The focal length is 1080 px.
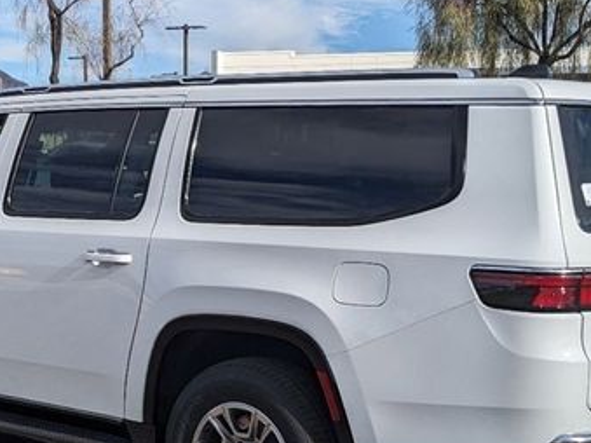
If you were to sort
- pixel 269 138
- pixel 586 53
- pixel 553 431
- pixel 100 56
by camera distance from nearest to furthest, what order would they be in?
pixel 553 431
pixel 269 138
pixel 586 53
pixel 100 56

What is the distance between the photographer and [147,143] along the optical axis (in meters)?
4.73

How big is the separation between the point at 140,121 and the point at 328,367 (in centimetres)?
150

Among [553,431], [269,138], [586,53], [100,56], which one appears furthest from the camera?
[100,56]

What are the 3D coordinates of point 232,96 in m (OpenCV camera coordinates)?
(-0.26, -0.52, 4.55)

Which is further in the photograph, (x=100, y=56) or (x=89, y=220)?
(x=100, y=56)

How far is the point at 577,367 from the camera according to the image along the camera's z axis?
3.70m

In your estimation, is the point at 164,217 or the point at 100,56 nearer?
the point at 164,217

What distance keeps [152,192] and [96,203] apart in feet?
1.10

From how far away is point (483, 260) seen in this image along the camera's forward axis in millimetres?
3736

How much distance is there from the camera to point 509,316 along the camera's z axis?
369 centimetres

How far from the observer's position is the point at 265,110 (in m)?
4.45

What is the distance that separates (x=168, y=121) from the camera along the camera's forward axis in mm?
4692

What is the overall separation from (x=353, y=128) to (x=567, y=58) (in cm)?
1754

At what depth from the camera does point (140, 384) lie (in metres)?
4.51

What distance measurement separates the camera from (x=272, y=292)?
161 inches

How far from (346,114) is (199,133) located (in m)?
0.70

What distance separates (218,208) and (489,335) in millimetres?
1275

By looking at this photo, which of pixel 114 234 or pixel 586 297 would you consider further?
pixel 114 234

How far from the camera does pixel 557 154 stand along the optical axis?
3.85 m

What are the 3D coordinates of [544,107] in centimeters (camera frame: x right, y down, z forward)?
(87, -40, 391)

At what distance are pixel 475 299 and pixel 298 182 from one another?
35.1 inches

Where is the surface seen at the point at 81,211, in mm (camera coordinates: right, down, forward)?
(-963, -44, 4829)
